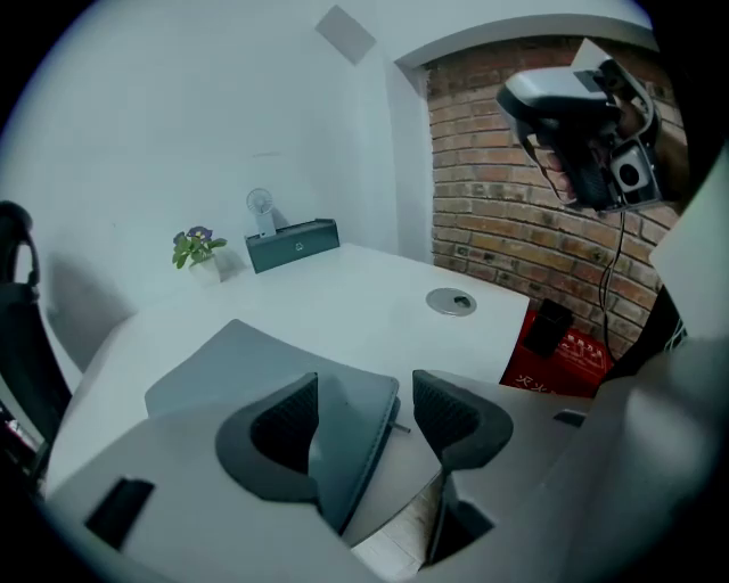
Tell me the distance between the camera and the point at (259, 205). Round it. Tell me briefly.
About 38 centimetres.

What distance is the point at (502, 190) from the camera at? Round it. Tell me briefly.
That's 41 centimetres.

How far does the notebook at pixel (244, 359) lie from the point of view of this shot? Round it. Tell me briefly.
Maybe 14 centimetres.

